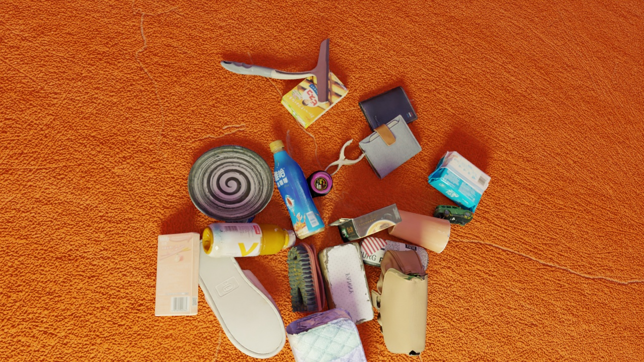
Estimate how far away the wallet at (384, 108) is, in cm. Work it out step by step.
Edge pixels: (366, 120), (410, 102)
Actual size ≈ 11.4 cm
Size in pixels = sqrt((410 - 366)^2 + (120 - 102)^2) = 48 px
Focal length ≈ 460 px
Distance from the camera = focal length * actual size / size in pixels = 460 * 11.4 / 48 = 109.2 cm
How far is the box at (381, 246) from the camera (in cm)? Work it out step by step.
Edge pixels: (360, 249), (428, 260)
Actual size ≈ 15.3 cm
Size in pixels = sqrt((428 - 360)^2 + (260 - 249)^2) = 69 px
Distance from the camera = focal length * actual size / size in pixels = 460 * 15.3 / 69 = 102.0 cm
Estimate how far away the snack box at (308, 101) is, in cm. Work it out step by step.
Edge pixels: (291, 115), (337, 77)
Actual size ≈ 13.8 cm
Size in pixels = sqrt((337 - 291)^2 + (115 - 77)^2) = 60 px
Distance from the camera = focal length * actual size / size in pixels = 460 * 13.8 / 60 = 105.8 cm
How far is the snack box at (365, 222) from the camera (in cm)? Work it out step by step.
Edge pixels: (329, 225), (397, 207)
Actual size ≈ 15.0 cm
Size in pixels = sqrt((397 - 329)^2 + (225 - 207)^2) = 70 px
Distance from the camera = focal length * actual size / size in pixels = 460 * 15.0 / 70 = 98.6 cm
